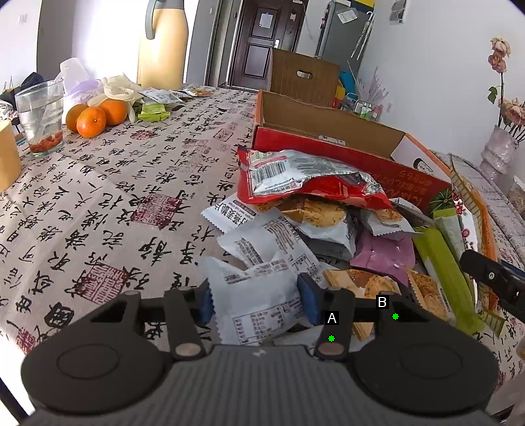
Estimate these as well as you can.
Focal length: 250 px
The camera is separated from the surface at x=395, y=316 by 0.070 metres.
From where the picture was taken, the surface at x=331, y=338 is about 0.064 metres away.
